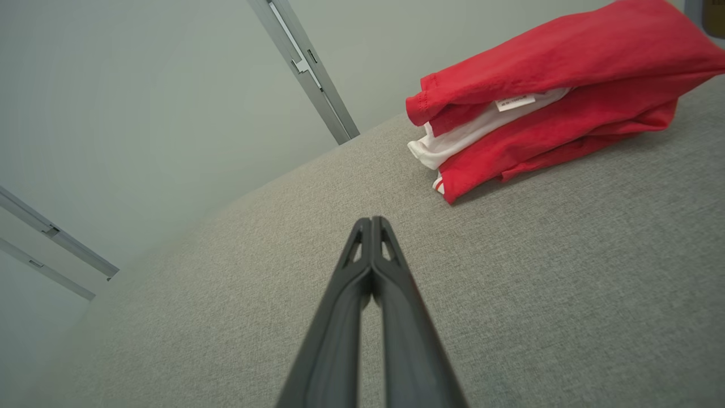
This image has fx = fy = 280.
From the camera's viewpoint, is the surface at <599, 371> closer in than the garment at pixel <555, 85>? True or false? true
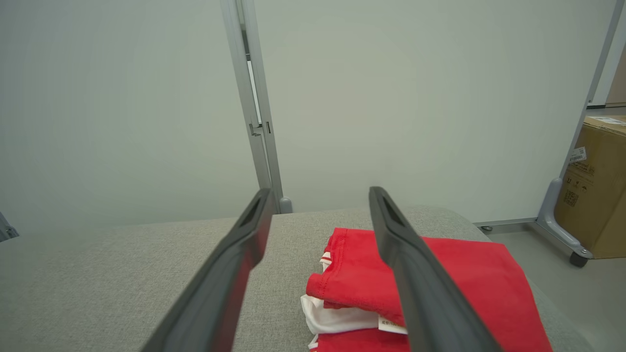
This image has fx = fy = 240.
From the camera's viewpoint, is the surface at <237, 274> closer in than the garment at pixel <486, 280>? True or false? true
